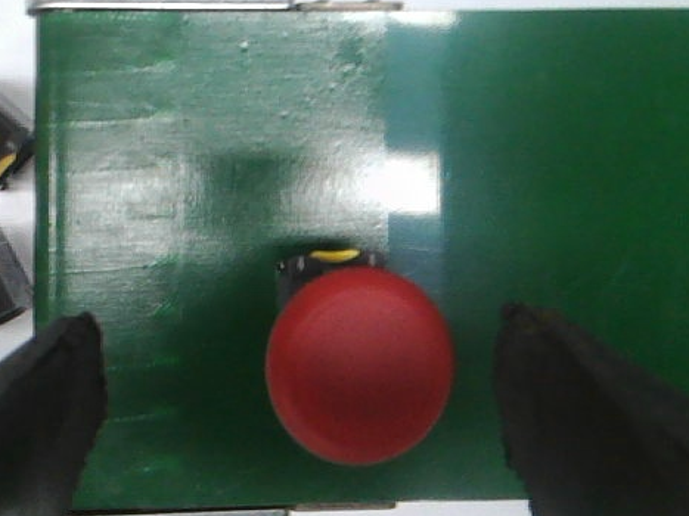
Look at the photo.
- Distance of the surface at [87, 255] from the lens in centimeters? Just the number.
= 21.4
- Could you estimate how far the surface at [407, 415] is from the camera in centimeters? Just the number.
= 16.6
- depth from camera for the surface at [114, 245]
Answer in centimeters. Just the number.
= 21.5
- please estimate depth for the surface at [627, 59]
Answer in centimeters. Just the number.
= 22.5
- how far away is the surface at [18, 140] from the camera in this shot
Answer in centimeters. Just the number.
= 24.0
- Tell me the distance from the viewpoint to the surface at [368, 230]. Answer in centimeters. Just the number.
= 22.2
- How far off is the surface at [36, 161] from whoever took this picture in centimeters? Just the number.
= 21.4
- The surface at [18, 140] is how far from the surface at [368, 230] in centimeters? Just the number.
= 12.4
